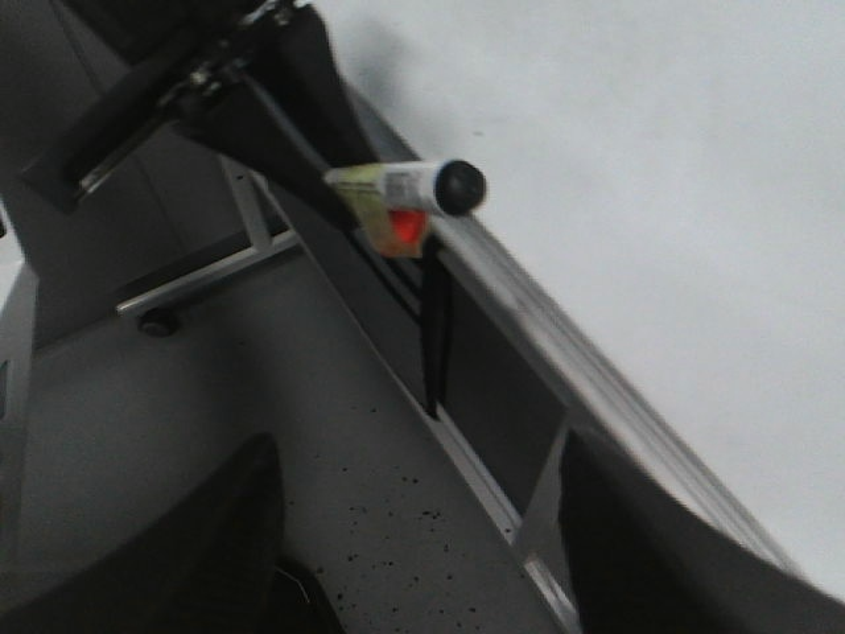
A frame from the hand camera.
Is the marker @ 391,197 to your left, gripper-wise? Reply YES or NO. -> YES
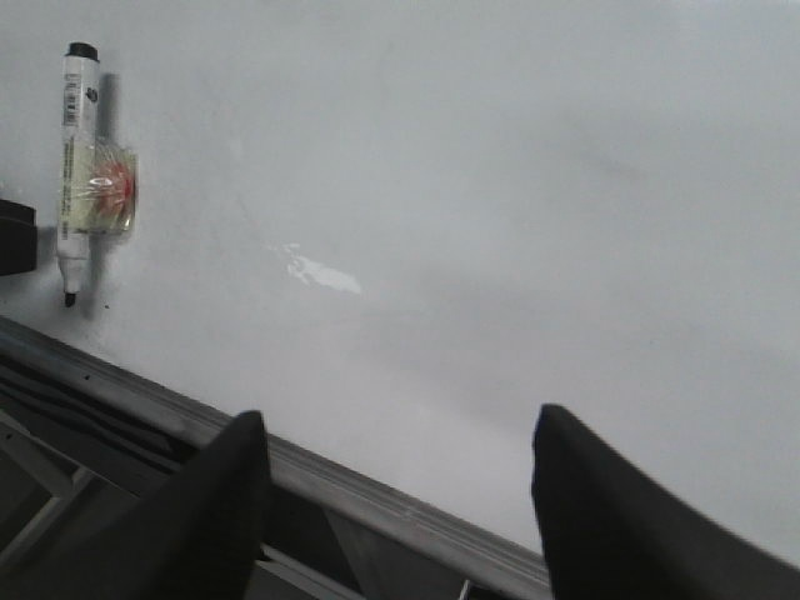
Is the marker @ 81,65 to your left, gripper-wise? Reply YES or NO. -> YES
